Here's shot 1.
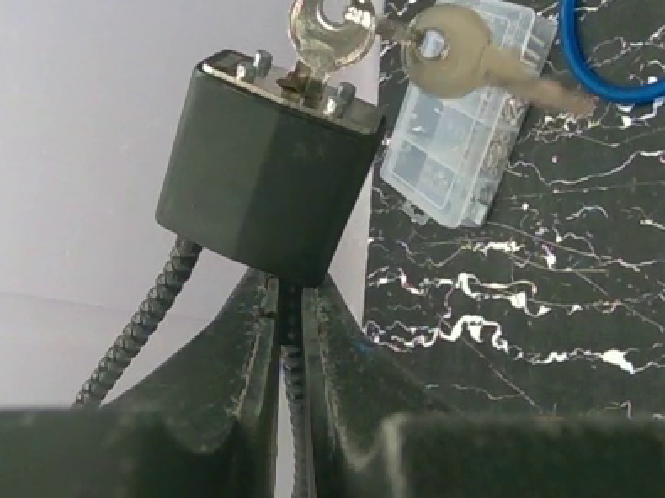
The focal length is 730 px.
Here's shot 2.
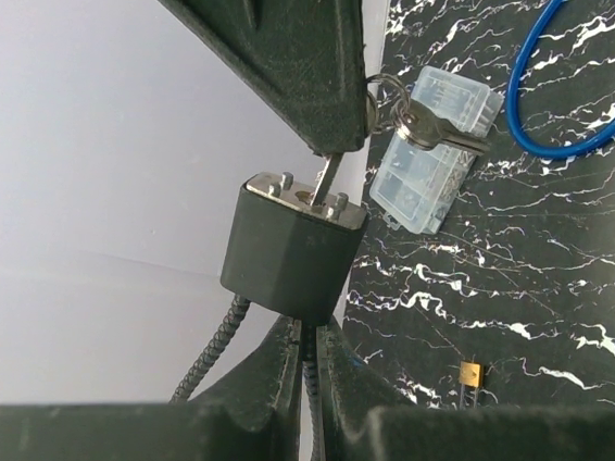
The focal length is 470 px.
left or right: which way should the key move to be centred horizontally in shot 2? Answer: Left.
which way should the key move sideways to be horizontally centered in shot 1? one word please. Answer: Left.
